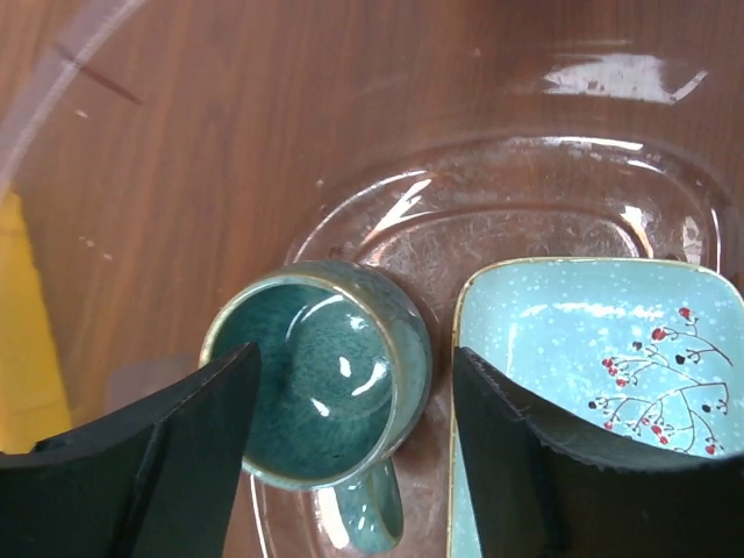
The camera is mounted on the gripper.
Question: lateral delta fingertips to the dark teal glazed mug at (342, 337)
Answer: 0.013 m left.

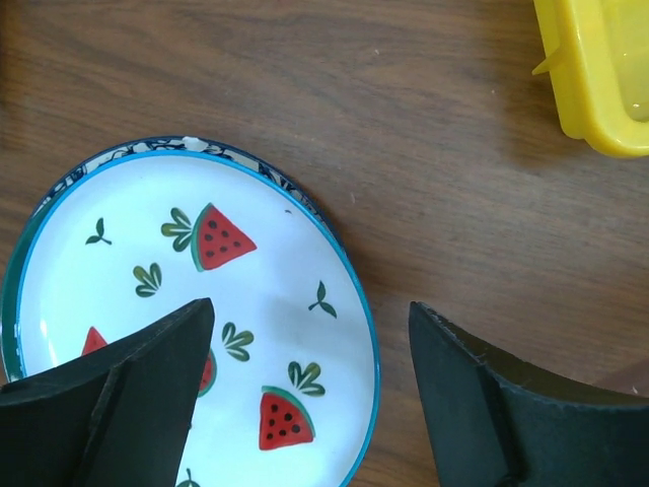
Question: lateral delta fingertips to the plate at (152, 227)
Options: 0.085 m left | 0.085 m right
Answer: 0.085 m left

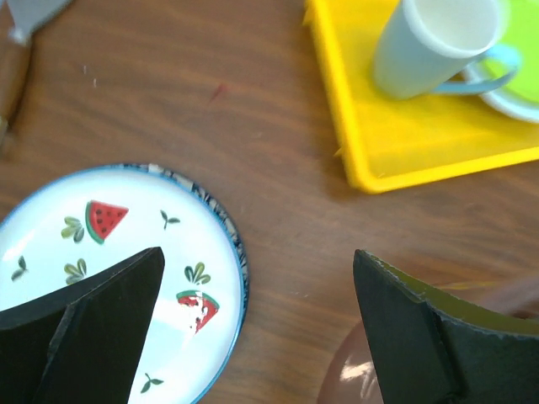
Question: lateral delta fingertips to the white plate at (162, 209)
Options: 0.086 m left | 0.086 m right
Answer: 0.086 m left

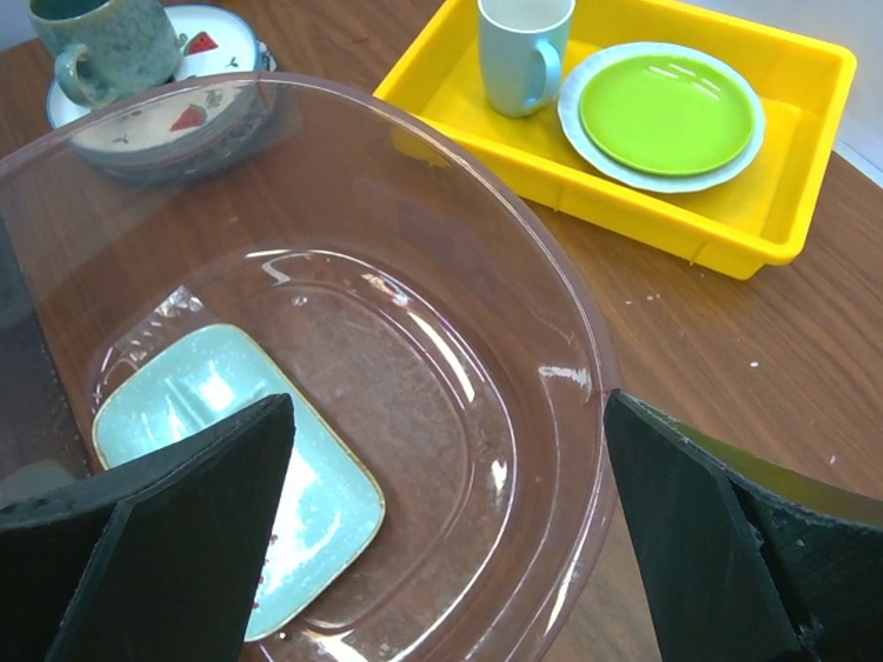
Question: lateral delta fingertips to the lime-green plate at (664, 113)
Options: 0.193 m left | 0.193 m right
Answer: 0.193 m right

